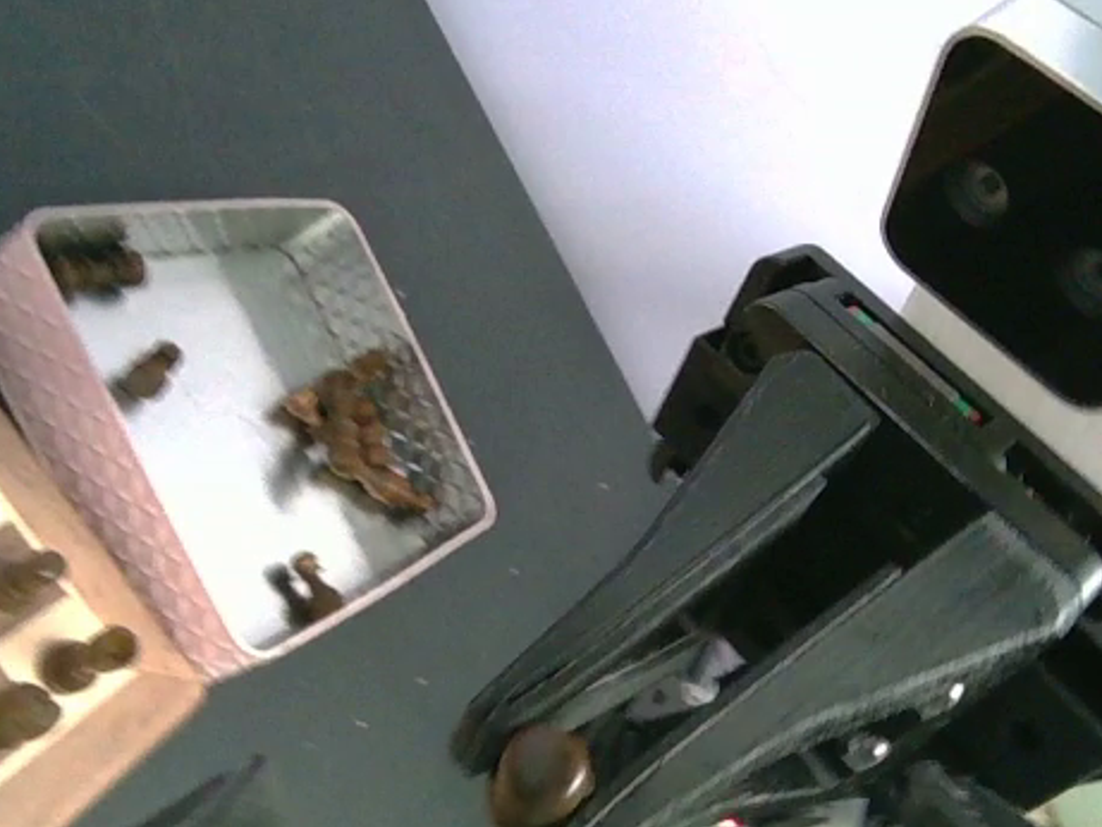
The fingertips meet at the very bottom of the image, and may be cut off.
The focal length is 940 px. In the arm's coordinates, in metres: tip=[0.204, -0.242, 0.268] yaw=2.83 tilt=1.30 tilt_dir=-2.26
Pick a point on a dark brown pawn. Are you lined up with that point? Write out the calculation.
Dark brown pawn: pixel (15, 582)
Going straight down, the gripper lands: left of the image
Error right in the image ~ 0.003 m
Error up in the image ~ 0.114 m
Image right, in the arm's axes = (cos(yaw), sin(yaw)) = (cos(2.83), sin(2.83)) = (-0.952, 0.307)
Image up, in the arm's axes = (-sin(yaw), cos(yaw)) = (-0.307, -0.952)
Move = error right * image right + error up * image up = 0.003 * (-0.952, 0.307) + 0.114 * (-0.307, -0.952) = (-0.038, -0.108) m
New position = tip + move = (0.204, -0.242) + (-0.038, -0.108) = (0.166, -0.350) m
Distance to move = sqrt((-0.038)**2 + (-0.108)**2) = 0.114 m
Lined up (within 0.02 m)? 0.114 >= 0.02, so no
